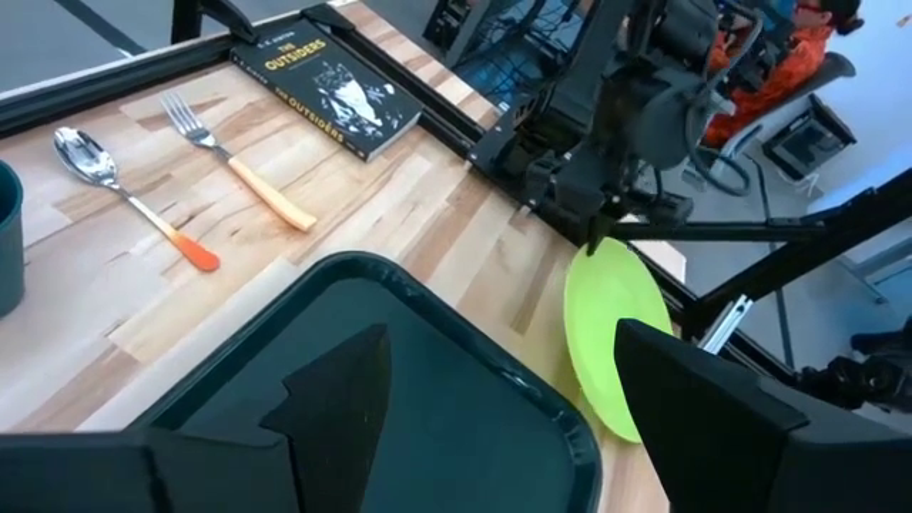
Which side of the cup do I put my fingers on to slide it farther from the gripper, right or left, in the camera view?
right

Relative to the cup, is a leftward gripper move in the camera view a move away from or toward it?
toward

